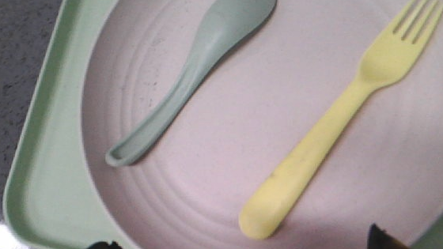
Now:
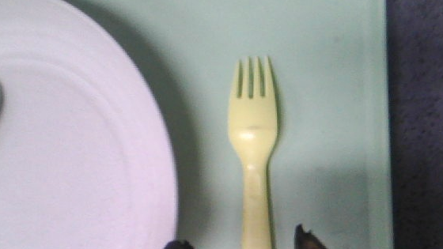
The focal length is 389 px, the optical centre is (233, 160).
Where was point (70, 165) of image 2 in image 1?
[332, 70]
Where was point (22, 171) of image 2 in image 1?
[281, 71]
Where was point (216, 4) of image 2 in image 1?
out of view
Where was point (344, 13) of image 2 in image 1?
out of view
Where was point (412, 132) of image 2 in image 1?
out of view
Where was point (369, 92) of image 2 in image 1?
out of view
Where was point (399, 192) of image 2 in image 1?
out of view
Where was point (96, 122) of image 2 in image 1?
[369, 33]
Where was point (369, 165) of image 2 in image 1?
out of view
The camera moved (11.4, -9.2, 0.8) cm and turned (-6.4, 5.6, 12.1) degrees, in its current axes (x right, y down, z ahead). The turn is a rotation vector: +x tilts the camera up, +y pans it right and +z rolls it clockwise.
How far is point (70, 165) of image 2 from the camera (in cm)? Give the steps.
Same point in image 1: (332, 70)
Lens distortion: small
Corrected for the turn = (332, 70) rotated by (6.4, -5.6, -12.1) degrees = (269, 10)
Disparity in x = 269 - 70 = 199 px
Pixels from centre = 269 - 233 = 36 px
Depth = (focal length * move right - pixels from centre * move ahead) / disparity = (389 * 11.4 - 36 * 0.8) / 199 = (4434.6 - 28.8) / 199 = 4405.8 / 199 = 22.1 cm
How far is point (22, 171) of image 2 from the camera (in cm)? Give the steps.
Same point in image 1: (281, 71)
Lens distortion: small
Corrected for the turn = (281, 71) rotated by (6.4, -5.6, -12.1) degrees = (219, 20)
Disparity in x = 219 - 22 = 197 px
Pixels from centre = 219 - 233 = -14 px
Depth = (focal length * move right - pixels from centre * move ahead) / disparity = (389 * 11.4 - (-14) * 0.8) / 197 = (4434.6 - (-11.2)) / 197 = 4445.8 / 197 = 22.6 cm
